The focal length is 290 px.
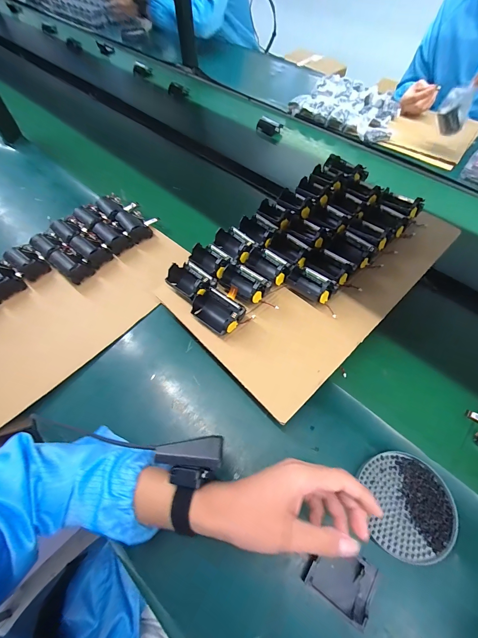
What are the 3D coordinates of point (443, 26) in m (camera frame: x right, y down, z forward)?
(0.624, -0.889, 0.871)

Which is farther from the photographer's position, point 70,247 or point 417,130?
point 417,130

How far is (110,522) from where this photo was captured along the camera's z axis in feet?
0.94

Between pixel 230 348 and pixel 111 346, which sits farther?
pixel 111 346

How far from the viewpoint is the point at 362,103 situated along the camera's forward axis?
2.828 feet

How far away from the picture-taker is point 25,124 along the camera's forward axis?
71.5 centimetres

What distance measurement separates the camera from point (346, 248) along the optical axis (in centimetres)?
50.4

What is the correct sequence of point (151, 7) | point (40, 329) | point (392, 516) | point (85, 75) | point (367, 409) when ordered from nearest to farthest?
point (392, 516) < point (367, 409) < point (40, 329) < point (151, 7) < point (85, 75)

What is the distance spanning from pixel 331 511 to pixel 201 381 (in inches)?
9.50

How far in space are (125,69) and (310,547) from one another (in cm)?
153.6

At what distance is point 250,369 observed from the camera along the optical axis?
0.41 meters

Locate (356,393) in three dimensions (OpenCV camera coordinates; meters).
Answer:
(0.185, 0.116, 0.449)

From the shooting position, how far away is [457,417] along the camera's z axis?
43.0 centimetres

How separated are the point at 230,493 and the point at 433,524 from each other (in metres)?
0.26

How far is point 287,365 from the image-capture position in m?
0.42

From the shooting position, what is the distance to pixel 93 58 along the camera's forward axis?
3.542 ft

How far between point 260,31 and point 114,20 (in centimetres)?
62.1

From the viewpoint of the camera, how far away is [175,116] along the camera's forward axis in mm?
1159

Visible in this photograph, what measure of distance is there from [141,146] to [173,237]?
40.5 centimetres

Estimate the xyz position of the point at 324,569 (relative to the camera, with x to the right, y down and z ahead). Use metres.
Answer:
(0.101, 0.293, 0.335)

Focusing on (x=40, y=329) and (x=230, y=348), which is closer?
(x=230, y=348)

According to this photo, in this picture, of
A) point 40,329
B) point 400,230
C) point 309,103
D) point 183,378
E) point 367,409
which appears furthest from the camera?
point 309,103

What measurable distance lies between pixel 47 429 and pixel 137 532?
0.755ft
